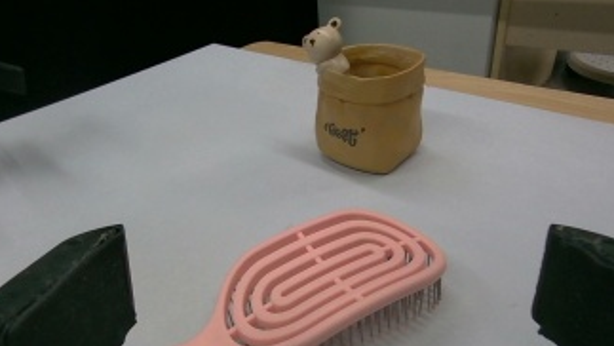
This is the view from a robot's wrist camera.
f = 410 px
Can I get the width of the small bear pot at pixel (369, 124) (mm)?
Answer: 73 millimetres
